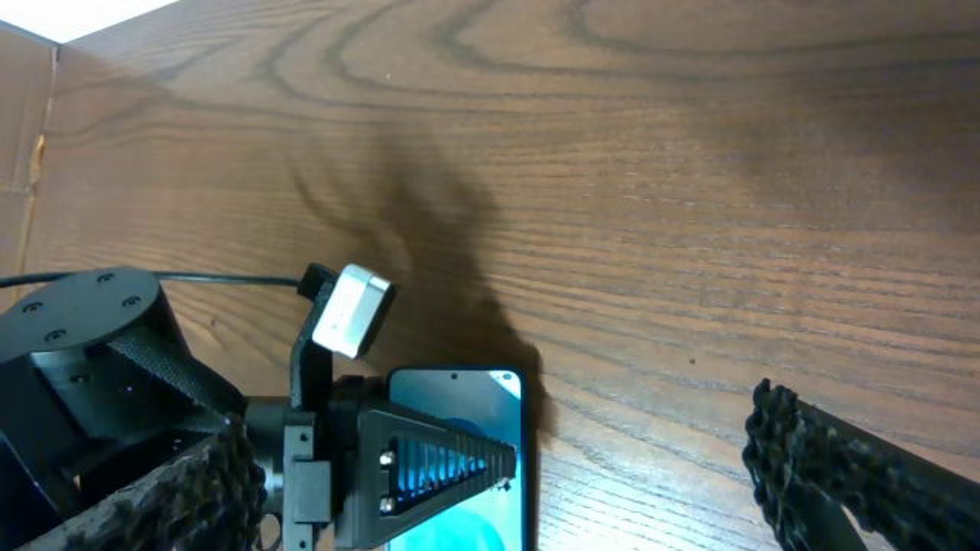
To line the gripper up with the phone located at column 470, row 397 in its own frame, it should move 0.3 inches left and 3.9 inches down.
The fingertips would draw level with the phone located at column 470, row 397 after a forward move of 5.6 inches.
